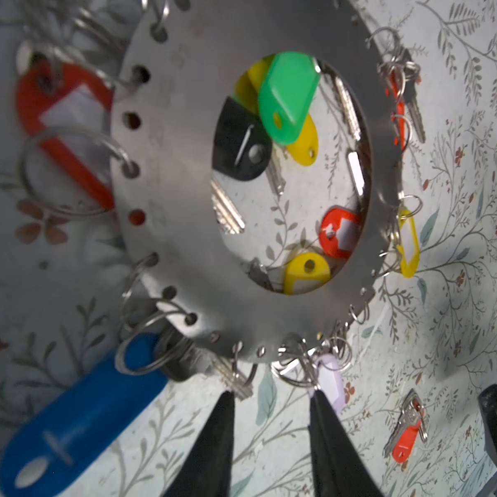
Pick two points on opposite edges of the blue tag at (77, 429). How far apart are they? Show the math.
Real size ~ 2.0 cm
Edges: (52, 403), (101, 453)
Size in pixels = sqrt((101 - 52)**2 + (453 - 403)**2) = 70 px
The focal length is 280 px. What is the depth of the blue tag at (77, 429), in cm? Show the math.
Depth = focal length * real size / size in pixels = 280 * 2.0 / 70 = 8.0 cm
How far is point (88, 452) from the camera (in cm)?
8.0
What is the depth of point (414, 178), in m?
0.180
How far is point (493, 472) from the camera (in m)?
0.503
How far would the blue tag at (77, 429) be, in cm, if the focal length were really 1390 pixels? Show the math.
Depth = focal length * real size / size in pixels = 1390 * 2.0 / 70 = 39.7 cm
